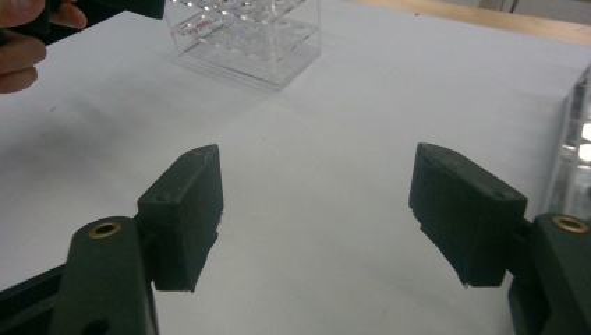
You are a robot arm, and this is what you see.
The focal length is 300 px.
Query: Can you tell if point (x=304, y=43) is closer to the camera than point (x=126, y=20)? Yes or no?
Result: Yes.
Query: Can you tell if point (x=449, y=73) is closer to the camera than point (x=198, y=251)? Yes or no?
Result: No.
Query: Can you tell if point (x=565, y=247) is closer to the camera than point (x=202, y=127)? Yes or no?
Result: Yes.
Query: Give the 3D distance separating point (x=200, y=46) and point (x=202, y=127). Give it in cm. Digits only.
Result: 11.6
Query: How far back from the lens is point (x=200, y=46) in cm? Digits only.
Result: 33.8
